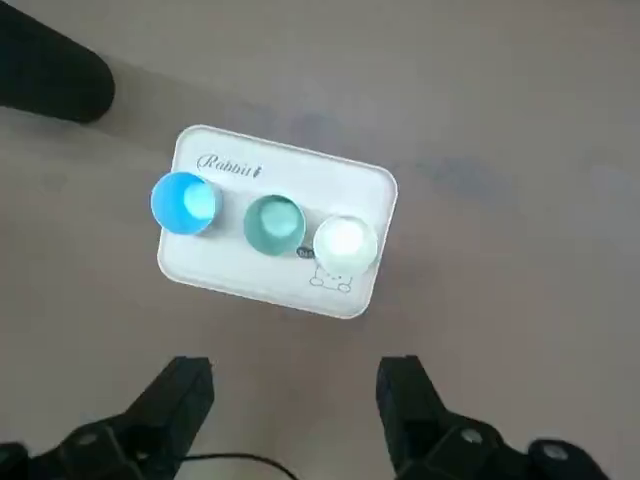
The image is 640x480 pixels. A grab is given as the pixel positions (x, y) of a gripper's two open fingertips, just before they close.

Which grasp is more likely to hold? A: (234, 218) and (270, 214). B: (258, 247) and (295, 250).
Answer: A

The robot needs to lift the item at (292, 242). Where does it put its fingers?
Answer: [[260, 193], [305, 241]]

